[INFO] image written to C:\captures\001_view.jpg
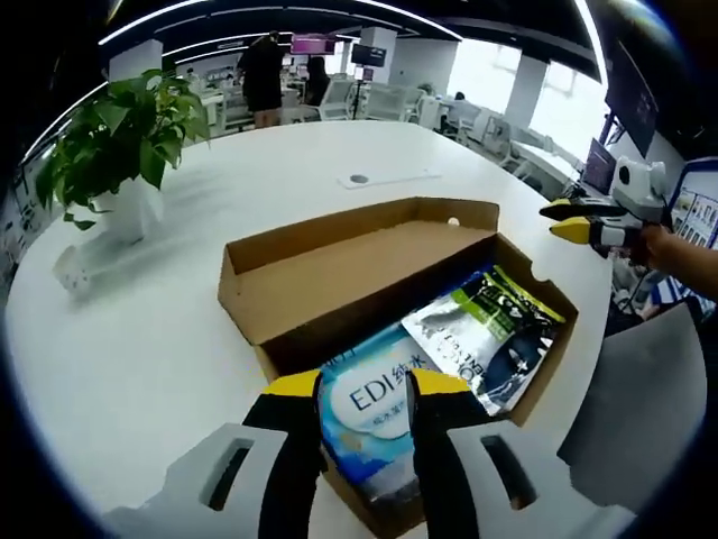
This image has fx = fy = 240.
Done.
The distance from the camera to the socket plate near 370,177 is 0.509 m.
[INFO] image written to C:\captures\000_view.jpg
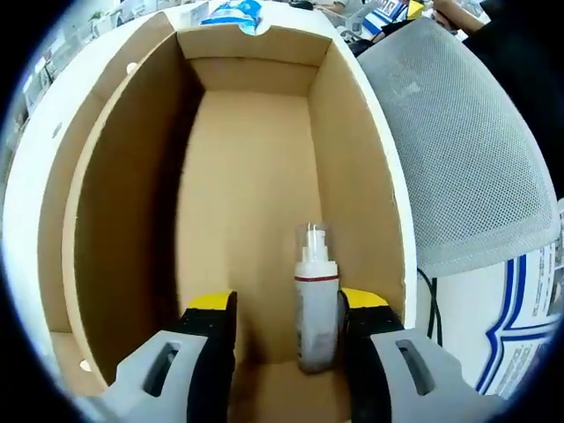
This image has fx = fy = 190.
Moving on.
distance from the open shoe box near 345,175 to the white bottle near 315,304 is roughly 0.091 m
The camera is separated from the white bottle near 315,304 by 0.113 m.
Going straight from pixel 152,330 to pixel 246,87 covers 0.249 m.
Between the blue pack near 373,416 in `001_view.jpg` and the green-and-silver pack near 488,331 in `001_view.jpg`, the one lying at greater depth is the green-and-silver pack.
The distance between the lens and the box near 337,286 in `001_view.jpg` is 0.197 m.
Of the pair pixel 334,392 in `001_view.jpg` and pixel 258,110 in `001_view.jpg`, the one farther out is pixel 258,110 in `001_view.jpg`.
